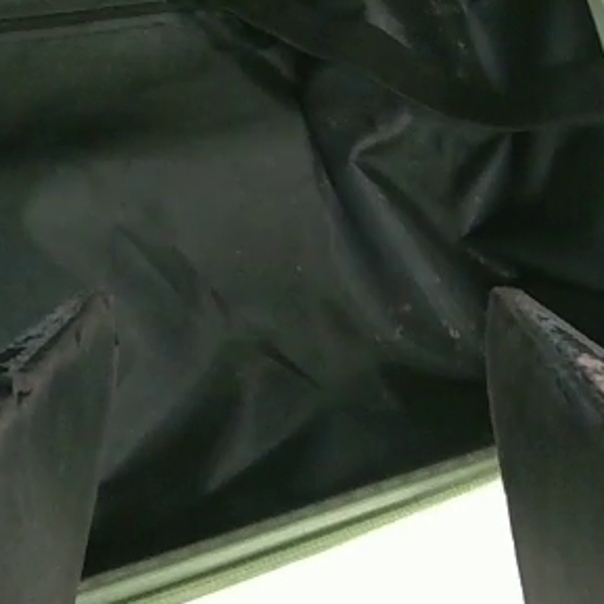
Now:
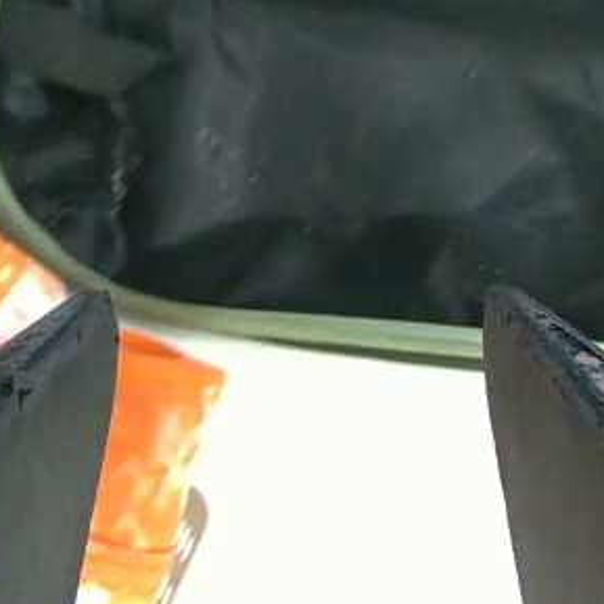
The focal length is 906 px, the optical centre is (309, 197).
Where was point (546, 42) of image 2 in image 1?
[58, 156]
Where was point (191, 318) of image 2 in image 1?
out of view
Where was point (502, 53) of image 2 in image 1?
[7, 186]
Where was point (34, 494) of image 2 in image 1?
on the gripper
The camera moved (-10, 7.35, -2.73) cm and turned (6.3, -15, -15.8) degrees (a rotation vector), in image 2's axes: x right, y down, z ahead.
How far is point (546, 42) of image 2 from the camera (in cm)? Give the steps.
Same point in image 1: (58, 156)
Lens distortion: small
Without the rotation = (58, 156) rotated by (-6.3, 15, 15.8) degrees = (305, 222)
Parallax in x = 305 − 546 = -241 px
Pixels from centre = 305 − 309 = -4 px
Depth = (focal length × move right − pixels from centre × move ahead) ÷ parallax = (906 × (-10) − (-4) × (-2.73)) ÷ (-241) = (-9060 − 10.92) ÷ (-241) = -9070.92 ÷ (-241) = 37.6 cm
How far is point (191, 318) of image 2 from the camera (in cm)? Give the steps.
Same point in image 1: out of view, so can't triangulate
Depth by eye ≈ 24.3 cm
